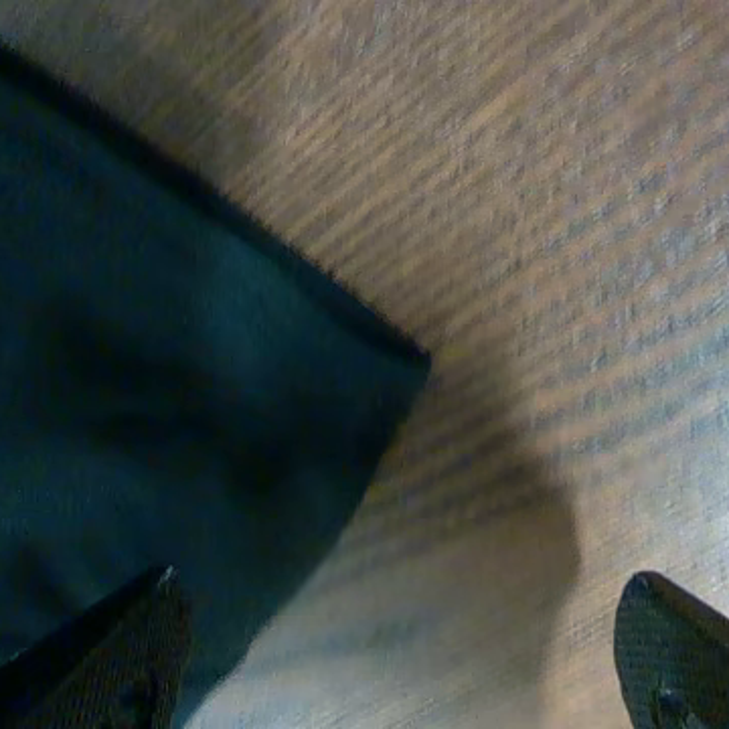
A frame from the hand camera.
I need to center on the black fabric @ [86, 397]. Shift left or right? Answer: left
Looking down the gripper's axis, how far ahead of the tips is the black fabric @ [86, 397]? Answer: 4.3cm
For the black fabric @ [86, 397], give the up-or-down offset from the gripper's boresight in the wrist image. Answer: up: 1.1cm
